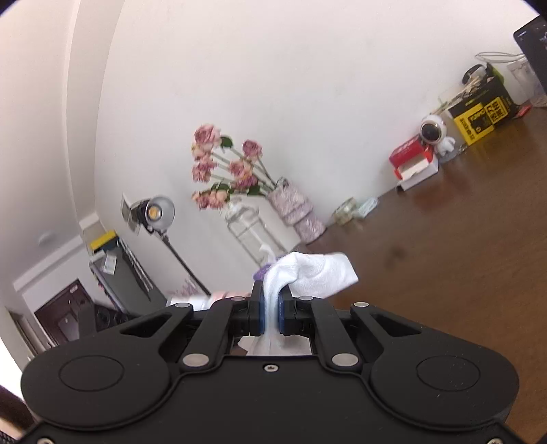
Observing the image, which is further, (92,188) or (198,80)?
(92,188)

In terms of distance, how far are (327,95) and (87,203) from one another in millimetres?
3035

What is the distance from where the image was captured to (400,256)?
14.86 inches

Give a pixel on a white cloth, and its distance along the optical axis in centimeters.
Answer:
(308, 273), 13.7 centimeters

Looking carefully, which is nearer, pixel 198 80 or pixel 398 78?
pixel 398 78

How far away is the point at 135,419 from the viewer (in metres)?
0.033

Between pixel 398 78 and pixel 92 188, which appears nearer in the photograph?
pixel 398 78

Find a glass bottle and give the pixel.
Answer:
[250,232]

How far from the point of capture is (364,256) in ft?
1.597

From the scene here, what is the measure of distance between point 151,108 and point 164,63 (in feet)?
0.985

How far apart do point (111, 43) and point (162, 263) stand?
1.873m

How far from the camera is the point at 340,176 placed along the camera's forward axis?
84.6 centimetres

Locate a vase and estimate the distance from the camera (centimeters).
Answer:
(294, 208), 90.1 centimeters

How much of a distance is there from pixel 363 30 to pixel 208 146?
1.948 feet

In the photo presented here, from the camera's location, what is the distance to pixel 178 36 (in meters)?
0.864

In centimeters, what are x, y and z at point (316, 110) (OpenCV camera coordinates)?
(14.8, -38.9, 77.0)

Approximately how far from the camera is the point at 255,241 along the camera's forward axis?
774mm

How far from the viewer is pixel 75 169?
1917 mm

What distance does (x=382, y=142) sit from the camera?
70.5 centimetres

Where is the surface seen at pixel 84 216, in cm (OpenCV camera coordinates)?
(-246.4, -15.2, 270.7)
